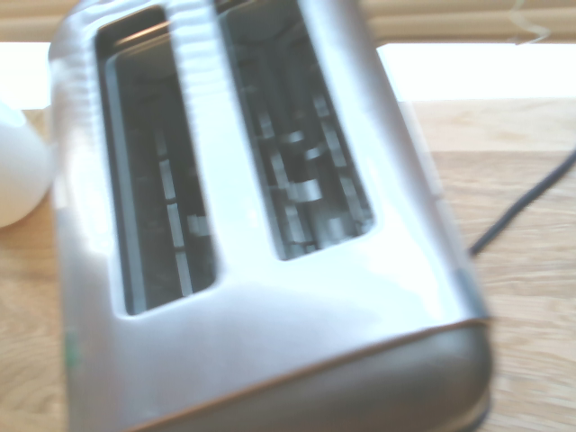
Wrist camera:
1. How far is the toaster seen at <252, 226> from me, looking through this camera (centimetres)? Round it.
19 cm
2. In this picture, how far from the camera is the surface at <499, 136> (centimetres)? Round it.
39 cm
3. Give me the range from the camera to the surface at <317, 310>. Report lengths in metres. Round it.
0.17 m
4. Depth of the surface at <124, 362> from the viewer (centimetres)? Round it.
18 cm
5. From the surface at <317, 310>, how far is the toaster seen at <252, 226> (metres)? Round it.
0.04 m
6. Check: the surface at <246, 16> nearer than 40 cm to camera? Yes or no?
yes
